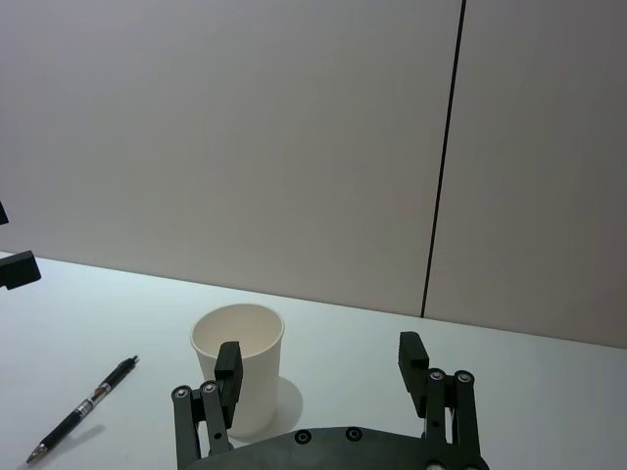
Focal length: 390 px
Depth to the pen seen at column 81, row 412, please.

Depth: 41.3 centimetres.

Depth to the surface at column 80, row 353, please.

Depth: 50.4 centimetres.

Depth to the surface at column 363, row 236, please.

Depth: 55.1 centimetres.

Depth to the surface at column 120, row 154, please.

Depth: 60.3 centimetres.

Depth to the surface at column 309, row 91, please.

Depth: 49.0 centimetres.

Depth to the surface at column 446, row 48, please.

Depth: 42.9 centimetres.

